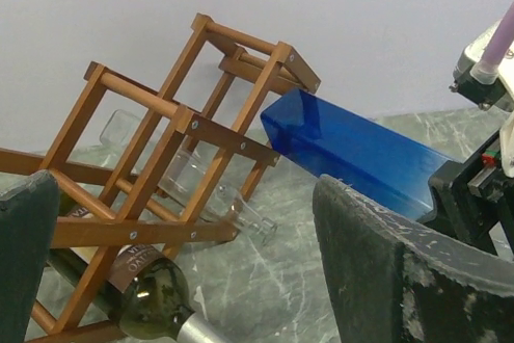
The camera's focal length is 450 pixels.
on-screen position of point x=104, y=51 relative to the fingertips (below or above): Above.
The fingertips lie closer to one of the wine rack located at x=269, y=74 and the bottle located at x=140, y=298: the bottle.
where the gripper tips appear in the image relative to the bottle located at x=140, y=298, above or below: Above.
